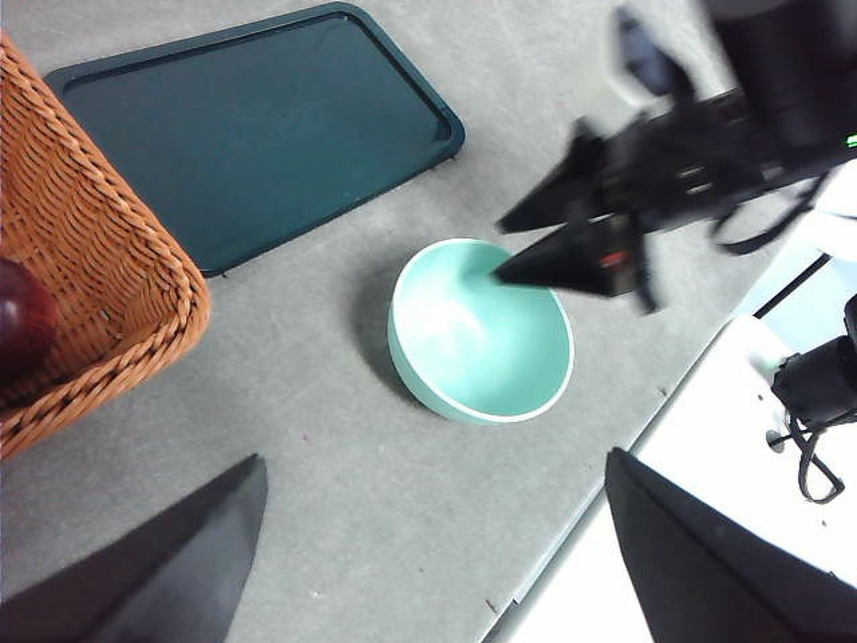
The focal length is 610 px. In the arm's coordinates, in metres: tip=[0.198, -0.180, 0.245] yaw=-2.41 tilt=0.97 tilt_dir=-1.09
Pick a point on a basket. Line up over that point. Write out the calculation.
Basket: at (129, 291)
Going straight down, the gripper lands at: (284, 612)
Offset right in the image ≈ -0.102 m
Offset up in the image ≈ 0.139 m
Image right, in the arm's axes = (cos(yaw), sin(yaw)) = (cos(-2.41), sin(-2.41)) = (-0.744, -0.668)
Image up, in the arm's axes = (-sin(yaw), cos(yaw)) = (0.668, -0.744)
Move = offset right * image right + offset up * image up = -0.102 * (-0.744, -0.668) + 0.139 * (0.668, -0.744) = (0.169, -0.035) m
Target = tip + move = (0.198, -0.180) + (0.169, -0.035) = (0.367, -0.215) m
Length of the move = sqrt(0.169^2 + (-0.035)^2) = 0.173 m
Lined up to begin with (within 0.02 m)? 0.173 >= 0.02, so no
